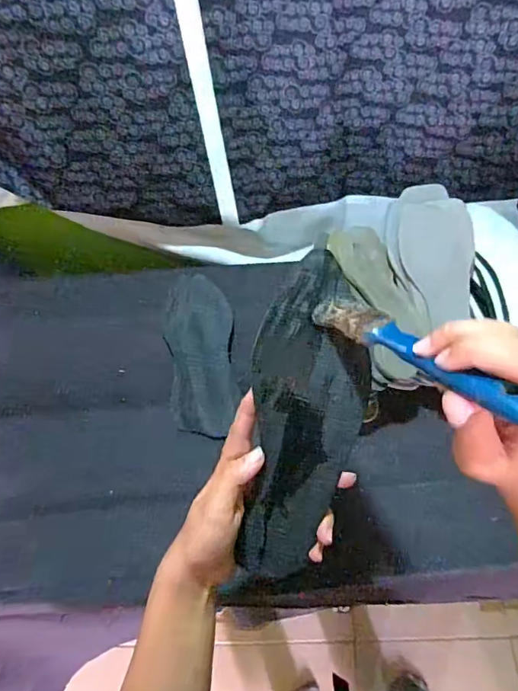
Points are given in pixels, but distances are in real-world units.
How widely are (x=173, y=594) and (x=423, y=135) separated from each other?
30.86 inches

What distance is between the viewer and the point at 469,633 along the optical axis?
110.5 cm

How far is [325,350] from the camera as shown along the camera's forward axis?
1.012 ft

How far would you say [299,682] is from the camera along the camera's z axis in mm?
1155

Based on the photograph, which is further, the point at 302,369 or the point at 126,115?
the point at 126,115

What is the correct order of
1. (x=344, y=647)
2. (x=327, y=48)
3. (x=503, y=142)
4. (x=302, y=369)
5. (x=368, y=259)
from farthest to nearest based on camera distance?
(x=344, y=647) → (x=503, y=142) → (x=327, y=48) → (x=368, y=259) → (x=302, y=369)

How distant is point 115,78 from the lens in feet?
2.25

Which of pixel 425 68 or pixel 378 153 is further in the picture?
pixel 378 153

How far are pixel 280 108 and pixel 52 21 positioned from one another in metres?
0.32

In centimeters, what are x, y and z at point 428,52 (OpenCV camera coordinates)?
(26.1, -43.5, 69.7)

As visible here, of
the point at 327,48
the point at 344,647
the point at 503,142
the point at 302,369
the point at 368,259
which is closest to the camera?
the point at 302,369

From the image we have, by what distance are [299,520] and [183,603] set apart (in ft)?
0.34

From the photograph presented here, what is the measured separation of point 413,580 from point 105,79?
88.5cm

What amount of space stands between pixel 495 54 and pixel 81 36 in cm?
58.1

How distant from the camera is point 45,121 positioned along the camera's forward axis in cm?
73.4

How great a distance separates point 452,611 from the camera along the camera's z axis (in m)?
1.14

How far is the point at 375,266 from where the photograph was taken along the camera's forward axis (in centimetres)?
61.8

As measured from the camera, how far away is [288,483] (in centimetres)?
32.9

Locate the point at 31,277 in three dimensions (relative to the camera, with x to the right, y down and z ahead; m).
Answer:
(-0.389, -0.114, 0.875)

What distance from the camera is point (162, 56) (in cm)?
67.8

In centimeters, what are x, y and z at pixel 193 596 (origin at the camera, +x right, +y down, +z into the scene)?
(-4.4, 18.5, 34.4)

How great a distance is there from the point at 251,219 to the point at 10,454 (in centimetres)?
56.6

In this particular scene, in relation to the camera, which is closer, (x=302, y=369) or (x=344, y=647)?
(x=302, y=369)
